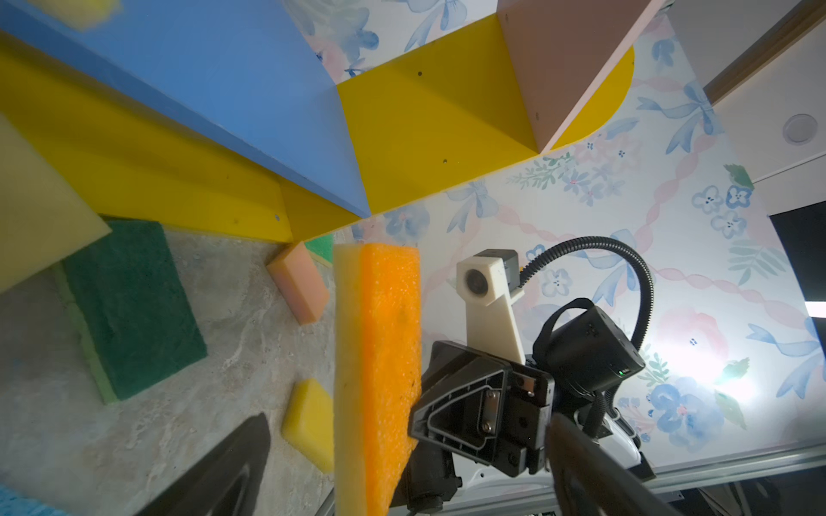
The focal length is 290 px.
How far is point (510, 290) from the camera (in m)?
0.223
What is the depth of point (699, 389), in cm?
65.8
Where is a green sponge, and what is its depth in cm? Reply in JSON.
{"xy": [121, 291], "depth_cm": 20.5}
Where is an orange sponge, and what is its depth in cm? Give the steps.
Position in the image: (294, 271)
Edge pixels: (282, 251), (319, 318)
Size in pixels = sqrt((319 - 282)**2 + (318 - 251)**2) = 77 px
Physical size ~ 10.7 cm
Depth = focal length * physical size / size in pixels = 290 * 10.7 / 77 = 40.3 cm
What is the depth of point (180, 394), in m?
0.240
